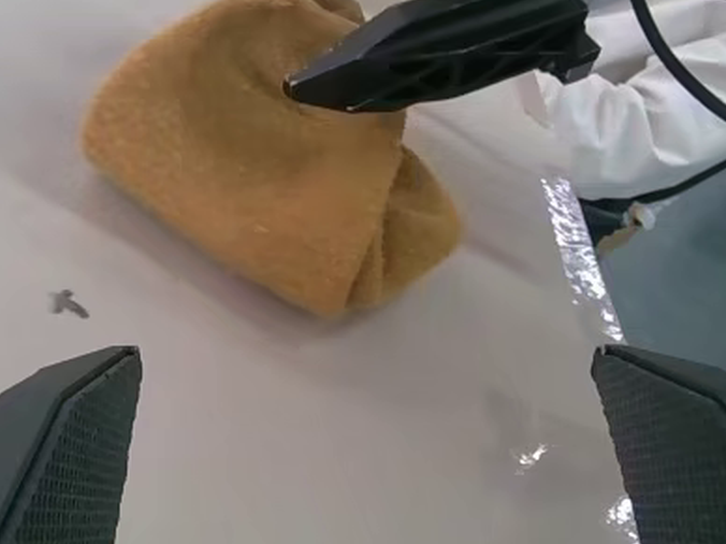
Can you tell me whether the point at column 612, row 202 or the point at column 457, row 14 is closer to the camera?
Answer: point at column 457, row 14
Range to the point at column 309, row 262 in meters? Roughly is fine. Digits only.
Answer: 0.19
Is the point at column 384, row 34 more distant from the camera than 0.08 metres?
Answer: yes
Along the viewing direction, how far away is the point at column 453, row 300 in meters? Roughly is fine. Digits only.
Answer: 0.23
